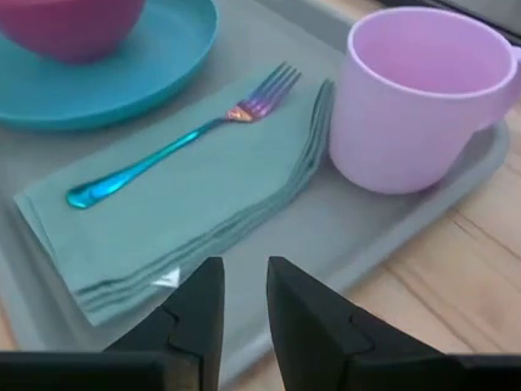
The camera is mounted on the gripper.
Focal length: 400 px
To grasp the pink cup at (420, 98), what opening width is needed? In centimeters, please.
8.4

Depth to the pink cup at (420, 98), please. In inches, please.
7.7

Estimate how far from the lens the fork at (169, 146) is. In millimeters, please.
299

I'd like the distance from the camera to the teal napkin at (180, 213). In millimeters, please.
269

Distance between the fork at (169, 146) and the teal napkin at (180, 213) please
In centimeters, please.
5.9

